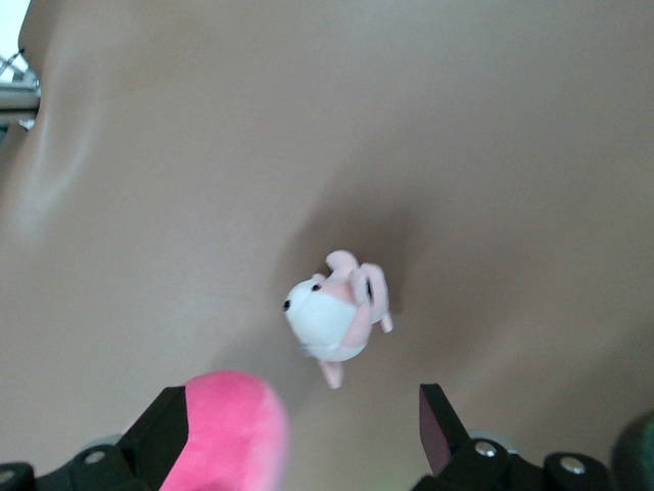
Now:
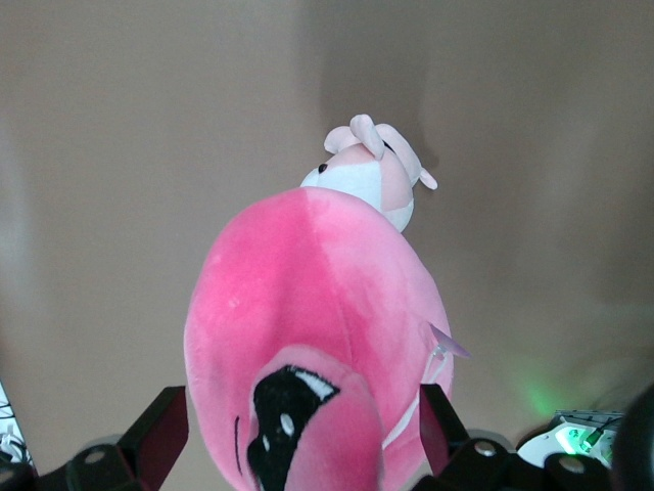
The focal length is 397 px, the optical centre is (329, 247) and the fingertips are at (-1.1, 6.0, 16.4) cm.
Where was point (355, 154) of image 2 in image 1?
[343, 291]
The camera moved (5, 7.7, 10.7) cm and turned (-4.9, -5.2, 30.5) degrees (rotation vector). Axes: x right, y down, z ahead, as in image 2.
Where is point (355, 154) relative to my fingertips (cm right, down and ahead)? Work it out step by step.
Same point in image 1: (343, 291)
Lens distortion: small
Corrected for the turn = (343, 291) rotated by (4.9, 5.2, -30.5) degrees = (389, 236)
Parallax in y = 236 - 154 = 82 px
Pixels from centre = 236 - 247 = -11 px
Depth = (focal length * move down - pixels from centre * move ahead) / parallax = (397 * 7.7 - (-11) * 10.7) / 82 = (3056.9 - (-117.7)) / 82 = 3174.6 / 82 = 38.7 cm
Right of the camera = (x - centre x) * depth / focal length = (355 - 329) * 38.7 / 397 = 2.5 cm
Down from the camera = (y - centre y) * depth / focal length = (154 - 247) * 38.7 / 397 = -9.1 cm
From the fingertips = (right, down, depth) - fingertips = (2.5, -9.1, 38.7) - (-1.1, 6.0, 16.4) = (3.6, -15.1, 22.3) cm
Would closing now pinch that exact spot? no
